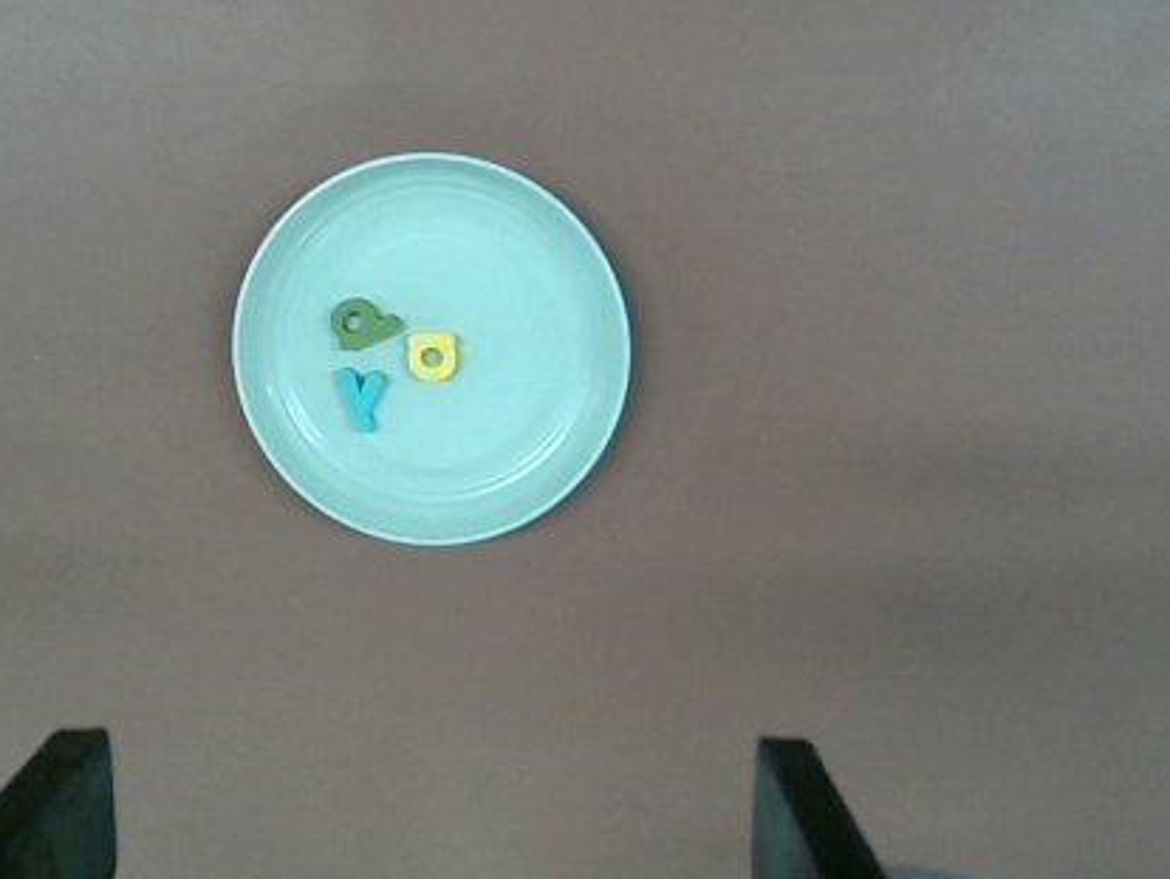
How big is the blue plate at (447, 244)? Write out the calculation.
True size ~ 19.9 cm
Edges: (291, 208), (571, 488)
Apparent size = sqrt((571 - 291)**2 + (488 - 208)**2) = 396 px
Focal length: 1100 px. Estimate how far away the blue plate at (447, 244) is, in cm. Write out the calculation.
Depth = focal length * true size / apparent size = 1100 * 19.9 / 396 = 55.3 cm
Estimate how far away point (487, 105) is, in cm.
55.1
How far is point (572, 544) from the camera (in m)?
0.590
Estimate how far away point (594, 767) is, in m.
0.612
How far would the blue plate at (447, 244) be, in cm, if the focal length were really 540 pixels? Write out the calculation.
Depth = focal length * true size / apparent size = 540 * 19.9 / 396 = 27.1 cm
